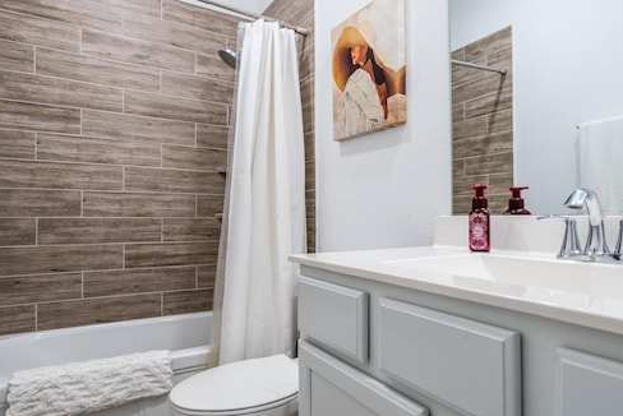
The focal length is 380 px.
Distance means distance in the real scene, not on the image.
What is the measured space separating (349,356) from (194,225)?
174 centimetres

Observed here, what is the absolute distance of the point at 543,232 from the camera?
943 mm

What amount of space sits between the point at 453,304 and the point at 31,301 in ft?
6.96

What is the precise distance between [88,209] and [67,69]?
74cm

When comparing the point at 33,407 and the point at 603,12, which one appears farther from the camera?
the point at 33,407

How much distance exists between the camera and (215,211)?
2.38 m

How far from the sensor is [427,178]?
1.26 m

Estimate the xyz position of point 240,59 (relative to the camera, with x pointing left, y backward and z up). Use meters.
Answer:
(0.34, -1.81, 0.70)

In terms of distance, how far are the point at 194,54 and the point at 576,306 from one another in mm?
2386

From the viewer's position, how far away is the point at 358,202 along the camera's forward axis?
1.57 metres

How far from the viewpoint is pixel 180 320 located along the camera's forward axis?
2.21 meters

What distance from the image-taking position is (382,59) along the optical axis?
1.39 metres

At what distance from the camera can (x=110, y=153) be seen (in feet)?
6.85

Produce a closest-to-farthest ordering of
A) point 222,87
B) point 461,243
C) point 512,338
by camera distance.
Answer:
point 512,338 < point 461,243 < point 222,87

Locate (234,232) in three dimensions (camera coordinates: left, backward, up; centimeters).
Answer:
(34, -168, -11)

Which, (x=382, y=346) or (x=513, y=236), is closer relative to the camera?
(x=382, y=346)

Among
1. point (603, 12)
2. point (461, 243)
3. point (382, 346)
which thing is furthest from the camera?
point (461, 243)

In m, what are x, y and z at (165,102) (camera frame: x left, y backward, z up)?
(0.85, -2.23, 0.61)

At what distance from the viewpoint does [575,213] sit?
0.90 m

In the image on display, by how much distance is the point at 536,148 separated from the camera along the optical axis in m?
0.99

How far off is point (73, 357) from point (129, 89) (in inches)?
56.9

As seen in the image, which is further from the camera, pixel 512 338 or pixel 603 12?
pixel 603 12

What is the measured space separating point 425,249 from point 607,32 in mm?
678
